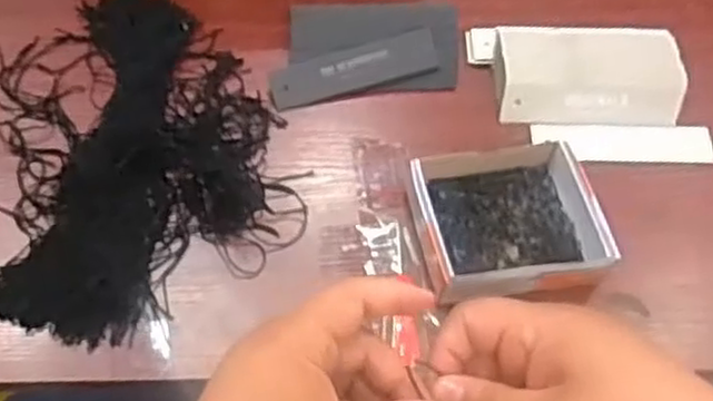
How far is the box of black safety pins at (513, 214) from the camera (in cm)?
54.3
